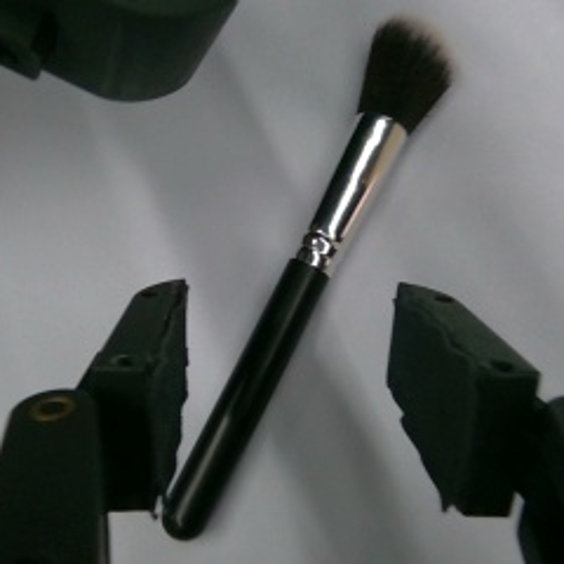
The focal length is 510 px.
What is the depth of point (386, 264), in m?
0.142
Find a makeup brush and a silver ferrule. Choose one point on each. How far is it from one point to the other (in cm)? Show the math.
Makeup brush: at (407, 76), depth ~ 15.0 cm
Silver ferrule: at (377, 144), depth ~ 14.6 cm
Difference across the image ~ 2.4 cm
Depth difference = 15.0 - 14.6 = 0.4 cm
Total distance = sqrt(difference across the image**2 + depth difference**2) = sqrt(2.4**2 + 0.4**2) = 2.4 cm
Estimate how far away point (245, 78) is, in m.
0.163
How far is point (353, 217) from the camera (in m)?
0.144
